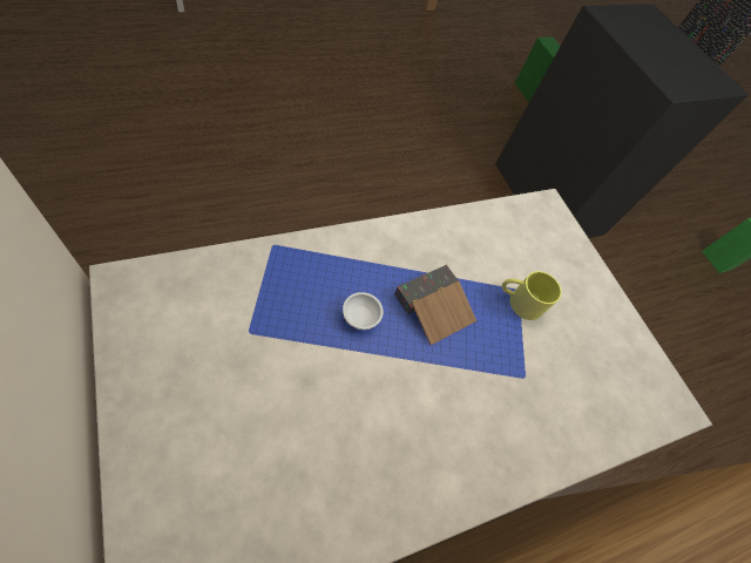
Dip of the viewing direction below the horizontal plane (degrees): 58
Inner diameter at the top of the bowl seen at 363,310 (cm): 7.3
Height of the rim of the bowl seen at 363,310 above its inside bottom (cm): 2.4
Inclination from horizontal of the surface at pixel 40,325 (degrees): 90
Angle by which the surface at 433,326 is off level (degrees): 23
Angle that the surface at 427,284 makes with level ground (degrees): 0
